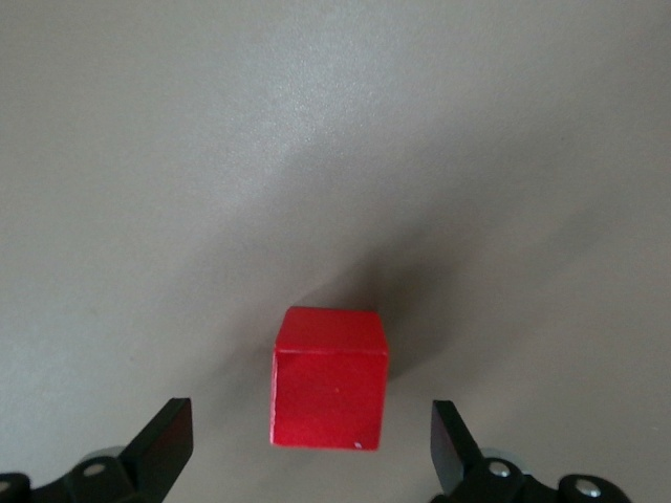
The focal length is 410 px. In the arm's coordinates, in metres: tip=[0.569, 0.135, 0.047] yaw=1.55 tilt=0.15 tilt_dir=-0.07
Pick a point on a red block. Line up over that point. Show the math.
Red block: at (331, 353)
Going straight down, the gripper lands at: (313, 408)
Offset right in the picture ≈ 0.009 m
Offset up in the picture ≈ 0.023 m
Picture right, in the arm's axes = (cos(yaw), sin(yaw)) = (cos(1.55), sin(1.55)) = (0.021, 1.000)
Picture up, in the arm's axes = (-sin(yaw), cos(yaw)) = (-1.000, 0.021)
Move = offset right × picture right + offset up × picture up = 0.009 × (0.021, 1.000) + 0.023 × (-1.000, 0.021) = (-0.023, 0.009) m
Goal = tip + move = (0.569, 0.135) + (-0.023, 0.009) = (0.546, 0.144) m
Length of the move = √((-0.023)² + 0.009²) = 0.025 m
Lined up before moving (within 0.02 m)? 0.025 ≥ 0.02, so no
